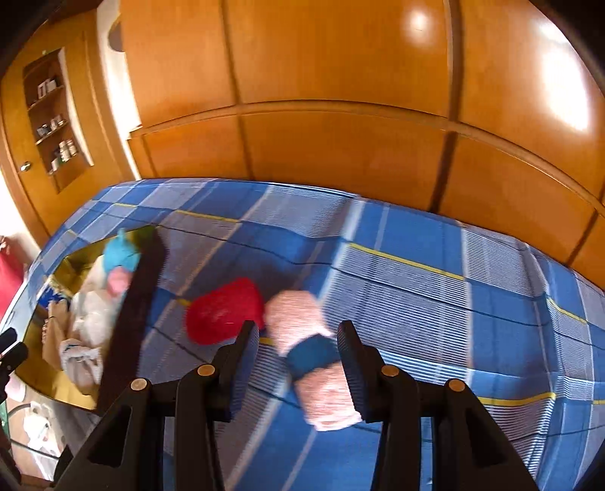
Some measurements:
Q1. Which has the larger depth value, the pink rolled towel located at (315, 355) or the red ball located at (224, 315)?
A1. the red ball

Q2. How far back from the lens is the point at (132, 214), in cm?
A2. approximately 44.4 centimetres

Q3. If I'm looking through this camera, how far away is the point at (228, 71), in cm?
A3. approximately 31.1 centimetres

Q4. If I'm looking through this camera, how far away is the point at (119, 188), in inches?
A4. approximately 24.0 inches

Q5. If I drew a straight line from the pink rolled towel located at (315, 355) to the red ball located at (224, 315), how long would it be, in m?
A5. approximately 0.096 metres

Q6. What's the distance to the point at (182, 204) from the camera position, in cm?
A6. approximately 42.4 centimetres

